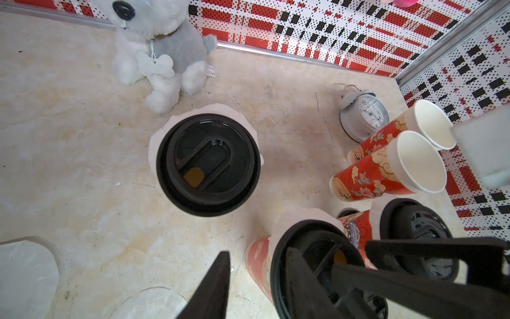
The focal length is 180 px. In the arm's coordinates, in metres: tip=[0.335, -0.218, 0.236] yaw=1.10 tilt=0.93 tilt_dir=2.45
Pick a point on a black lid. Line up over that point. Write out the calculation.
Black lid: pixel (208, 160)
Where the gripper would land: (217, 250)
Error right in the image ≈ -0.031 m
Error up in the image ≈ 0.066 m
Image right, in the arm's axes = (cos(yaw), sin(yaw)) = (cos(1.10), sin(1.10)) = (0.454, 0.891)
Image up, in the arm's axes = (-sin(yaw), cos(yaw)) = (-0.891, 0.454)
Move = error right × image right + error up × image up = -0.031 × (0.454, 0.891) + 0.066 × (-0.891, 0.454) = (-0.073, 0.002) m
Goal = tip + move = (0.335, -0.218) + (-0.073, 0.002) = (0.262, -0.216) m
Distance to move = √((-0.073)² + 0.002²) = 0.073 m
Lined up to begin with (within 0.02 m)? 0.073 ≥ 0.02, so no
